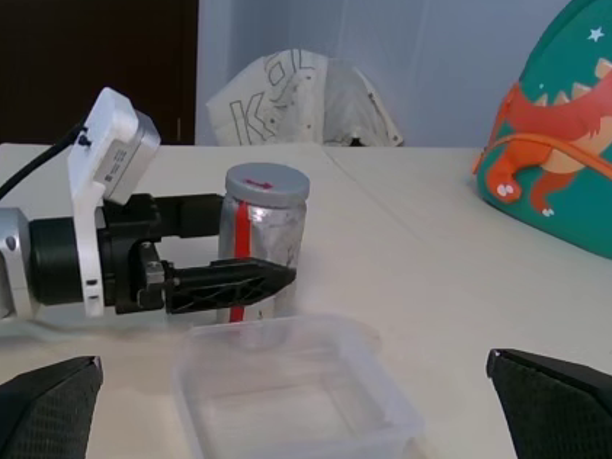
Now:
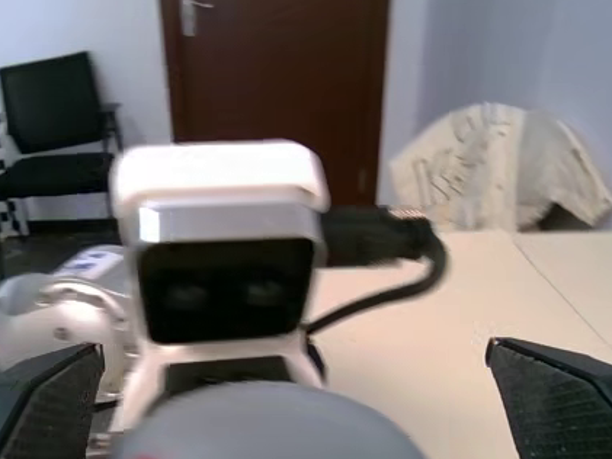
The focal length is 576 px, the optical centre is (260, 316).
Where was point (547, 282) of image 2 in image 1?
[353, 181]
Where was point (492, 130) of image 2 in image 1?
[300, 74]
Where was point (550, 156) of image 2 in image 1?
[349, 98]
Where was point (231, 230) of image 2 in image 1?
out of view
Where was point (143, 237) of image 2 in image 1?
moved
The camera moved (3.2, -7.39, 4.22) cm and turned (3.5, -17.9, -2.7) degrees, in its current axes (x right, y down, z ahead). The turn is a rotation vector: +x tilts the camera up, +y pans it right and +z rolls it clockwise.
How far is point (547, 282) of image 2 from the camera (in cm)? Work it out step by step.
Same point in image 1: (353, 181)
Lens distortion: small
Without the rotation = (353, 181) rotated by (-3.5, 17.9, 2.7) degrees = (558, 215)
Disparity in y = 215 − 282 = -67 px
Pixels from centre = 215 − 316 = -101 px
Depth = (focal length × move down − pixels from centre × move ahead) / disparity = (576 × (-7.39) − (-101) × 4.22) / (-67) = (-4256.64 − (-426.22)) / (-67) = -3830.42 / (-67) = 57.2 cm
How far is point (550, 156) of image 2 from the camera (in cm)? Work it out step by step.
Same point in image 1: (349, 98)
Lens distortion: small
Without the rotation = (349, 98) rotated by (-3.5, 17.9, 2.7) degrees = (556, 126)
Disparity in y = 126 − 156 = -30 px
Pixels from centre = 126 − 316 = -190 px
Depth = (focal length × move down − pixels from centre × move ahead) / disparity = (576 × (-7.39) − (-190) × 4.22) / (-30) = (-4256.64 − (-801.8)) / (-30) = -3454.84 / (-30) = 115.2 cm
